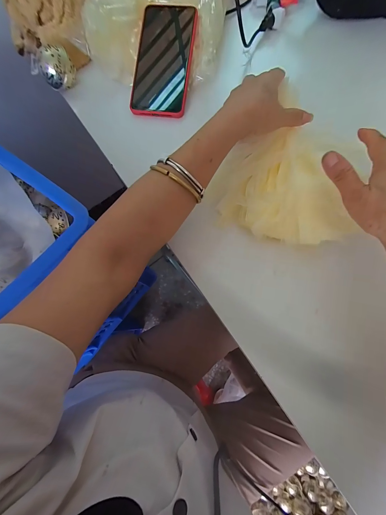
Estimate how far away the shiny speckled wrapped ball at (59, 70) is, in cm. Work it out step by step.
Endpoints: (56, 45), (56, 90)
Actual span ≈ 7.4 cm
Span in pixels = 90 − 45 = 45 px
Focal length ≈ 220 px
Depth = focal length × actual span ÷ span in pixels = 220 × 7.4 ÷ 45 = 36.2 cm
